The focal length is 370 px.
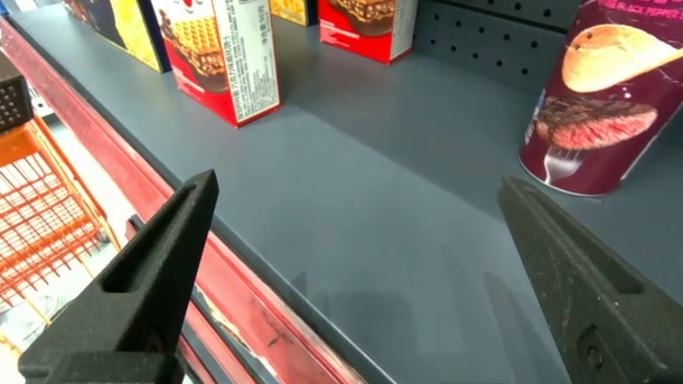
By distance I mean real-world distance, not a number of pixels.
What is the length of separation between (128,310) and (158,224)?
1.10 inches

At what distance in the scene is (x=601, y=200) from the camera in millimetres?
252

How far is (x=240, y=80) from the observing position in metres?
0.295

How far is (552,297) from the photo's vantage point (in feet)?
0.305

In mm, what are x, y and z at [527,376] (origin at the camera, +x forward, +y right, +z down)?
(164, 83, 83)

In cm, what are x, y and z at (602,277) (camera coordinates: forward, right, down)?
(8.0, 5.7, 1.9)

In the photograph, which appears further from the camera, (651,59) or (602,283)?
(651,59)

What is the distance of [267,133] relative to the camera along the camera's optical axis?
12.03 inches

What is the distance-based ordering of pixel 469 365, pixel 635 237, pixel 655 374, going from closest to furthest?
pixel 655 374, pixel 469 365, pixel 635 237

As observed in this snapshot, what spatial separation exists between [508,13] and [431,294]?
0.289 m

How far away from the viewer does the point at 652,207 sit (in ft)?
0.816

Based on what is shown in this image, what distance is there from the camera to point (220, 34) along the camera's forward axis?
0.879 ft

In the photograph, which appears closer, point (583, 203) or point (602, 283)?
point (602, 283)

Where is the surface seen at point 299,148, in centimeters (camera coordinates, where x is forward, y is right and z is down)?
(28.9, -3.4, -3.5)

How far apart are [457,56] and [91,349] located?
406mm

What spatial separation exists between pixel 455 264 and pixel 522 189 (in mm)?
103

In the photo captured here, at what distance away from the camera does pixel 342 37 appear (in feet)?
1.420

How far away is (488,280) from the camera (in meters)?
0.198

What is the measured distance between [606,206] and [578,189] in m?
0.020

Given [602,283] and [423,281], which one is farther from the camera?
[423,281]

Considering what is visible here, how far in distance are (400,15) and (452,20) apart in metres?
0.055

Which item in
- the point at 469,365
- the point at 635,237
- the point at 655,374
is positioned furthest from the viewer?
the point at 635,237

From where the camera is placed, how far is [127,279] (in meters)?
0.078
